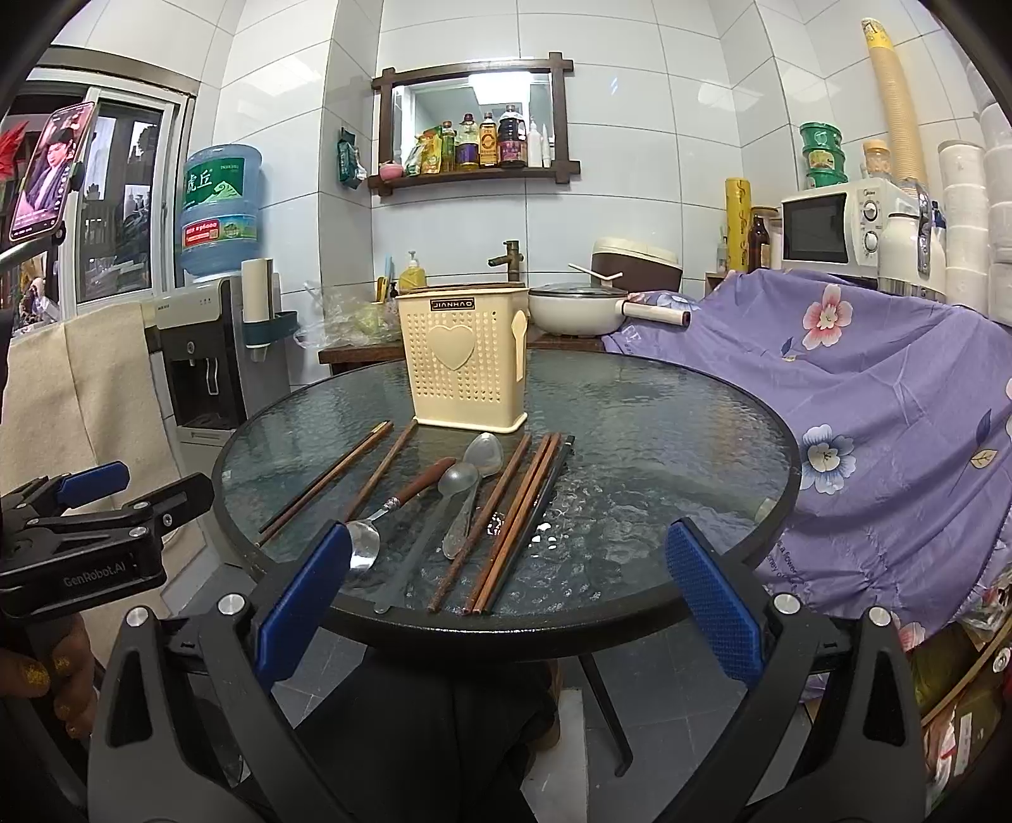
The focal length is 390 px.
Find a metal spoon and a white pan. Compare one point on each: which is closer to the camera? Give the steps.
Metal spoon: pixel (458, 475), depth ≈ 31.8 cm
White pan: pixel (581, 309), depth ≈ 95.9 cm
Compare the depths: 31.8 < 95.9
Closer to the camera: metal spoon
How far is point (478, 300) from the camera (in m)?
0.39
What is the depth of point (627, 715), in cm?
62.0
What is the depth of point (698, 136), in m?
1.11
